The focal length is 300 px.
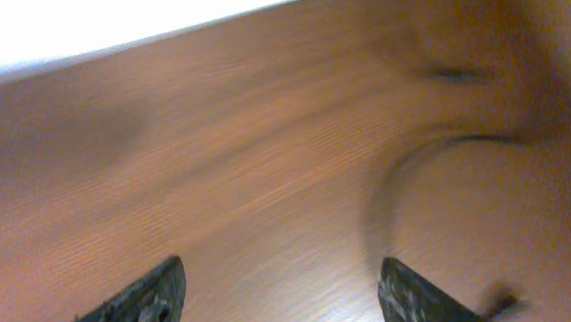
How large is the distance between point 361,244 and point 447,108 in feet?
0.503

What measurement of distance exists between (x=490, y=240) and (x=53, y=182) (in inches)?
13.33

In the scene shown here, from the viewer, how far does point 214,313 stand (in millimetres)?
194

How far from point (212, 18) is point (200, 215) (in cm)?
15.1

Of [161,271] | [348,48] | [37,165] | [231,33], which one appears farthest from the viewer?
[348,48]

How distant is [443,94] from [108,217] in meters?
0.292

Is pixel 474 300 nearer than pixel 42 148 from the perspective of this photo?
No

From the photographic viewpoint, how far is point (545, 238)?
28.0 cm

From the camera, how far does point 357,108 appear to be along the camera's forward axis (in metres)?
0.252

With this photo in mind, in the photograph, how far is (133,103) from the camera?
20.4cm

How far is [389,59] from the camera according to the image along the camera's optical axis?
270 millimetres

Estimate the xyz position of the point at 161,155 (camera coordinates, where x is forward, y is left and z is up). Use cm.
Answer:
(20.3, 8.5, 0.3)

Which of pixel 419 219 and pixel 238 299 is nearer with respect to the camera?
pixel 238 299

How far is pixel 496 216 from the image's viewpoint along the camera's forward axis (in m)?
0.270

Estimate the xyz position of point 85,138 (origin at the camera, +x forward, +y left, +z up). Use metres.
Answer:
(0.192, 0.130, 0.015)

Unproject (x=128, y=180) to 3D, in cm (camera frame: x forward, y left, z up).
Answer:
(19.5, 10.3, -1.3)

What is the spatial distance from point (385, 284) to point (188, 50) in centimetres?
20.5

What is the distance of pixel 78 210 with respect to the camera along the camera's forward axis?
18.4 centimetres

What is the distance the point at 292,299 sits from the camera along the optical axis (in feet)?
0.686

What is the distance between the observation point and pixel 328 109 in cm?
24.4

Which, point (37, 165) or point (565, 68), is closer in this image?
point (37, 165)

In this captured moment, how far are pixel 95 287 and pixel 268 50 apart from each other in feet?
0.665

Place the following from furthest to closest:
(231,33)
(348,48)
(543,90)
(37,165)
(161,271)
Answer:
(543,90) → (348,48) → (231,33) → (37,165) → (161,271)
